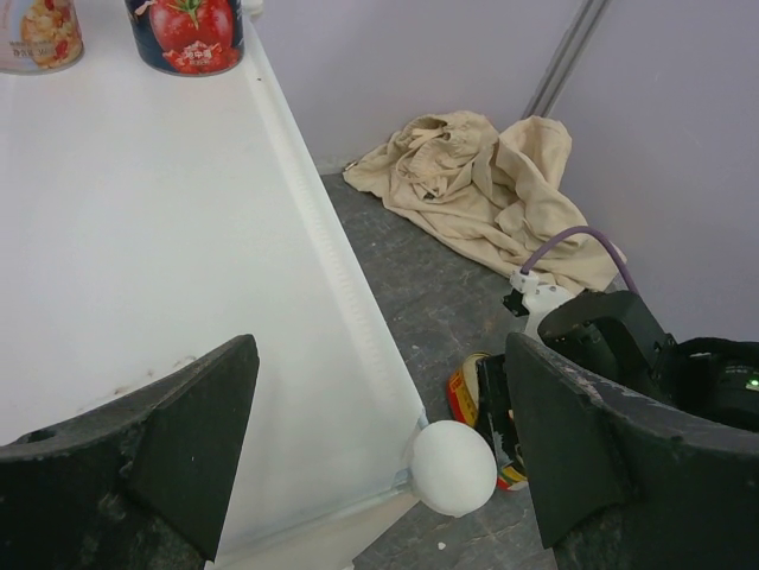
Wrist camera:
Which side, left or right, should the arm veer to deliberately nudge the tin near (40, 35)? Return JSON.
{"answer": "left"}
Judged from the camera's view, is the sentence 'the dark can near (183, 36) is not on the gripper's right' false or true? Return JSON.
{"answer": "true"}
